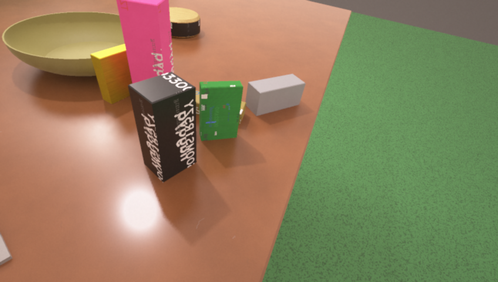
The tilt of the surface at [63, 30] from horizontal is 48 deg.
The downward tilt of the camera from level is 41 deg.
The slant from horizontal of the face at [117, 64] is 90 deg.
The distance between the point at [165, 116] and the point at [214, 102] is 69 millimetres.
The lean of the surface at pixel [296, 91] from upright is 0 deg.
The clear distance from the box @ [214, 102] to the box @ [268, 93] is 44 millimetres.
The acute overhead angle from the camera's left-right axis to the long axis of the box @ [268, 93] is 32 deg.
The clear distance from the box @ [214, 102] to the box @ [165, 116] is 24 millimetres.
